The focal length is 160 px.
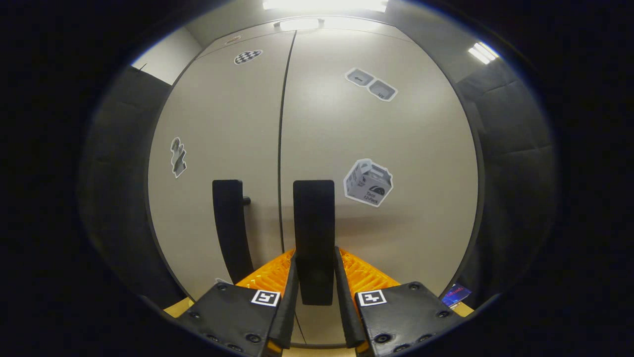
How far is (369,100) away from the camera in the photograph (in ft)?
0.478

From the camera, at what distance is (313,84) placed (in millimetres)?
148

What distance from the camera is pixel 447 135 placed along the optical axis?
0.140 meters

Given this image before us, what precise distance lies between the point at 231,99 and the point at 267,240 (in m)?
0.194

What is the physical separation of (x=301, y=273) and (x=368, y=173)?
119 millimetres

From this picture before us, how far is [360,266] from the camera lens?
101 millimetres

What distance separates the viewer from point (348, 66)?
146 millimetres

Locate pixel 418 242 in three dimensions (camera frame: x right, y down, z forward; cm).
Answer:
(11.5, 7.8, 14.3)

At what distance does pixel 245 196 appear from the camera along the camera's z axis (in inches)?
5.89

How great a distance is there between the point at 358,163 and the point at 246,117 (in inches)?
5.29

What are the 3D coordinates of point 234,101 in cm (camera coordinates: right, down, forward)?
(-10.4, -11.3, 15.2)

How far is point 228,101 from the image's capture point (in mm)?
153

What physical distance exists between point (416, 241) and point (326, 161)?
5.58 inches

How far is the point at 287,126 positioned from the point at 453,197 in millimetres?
213

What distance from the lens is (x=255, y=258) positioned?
15.0 centimetres

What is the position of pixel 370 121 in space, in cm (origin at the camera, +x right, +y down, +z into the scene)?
(5.3, -7.1, 14.6)

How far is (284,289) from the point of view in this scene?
0.073 metres

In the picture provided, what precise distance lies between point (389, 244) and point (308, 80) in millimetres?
225
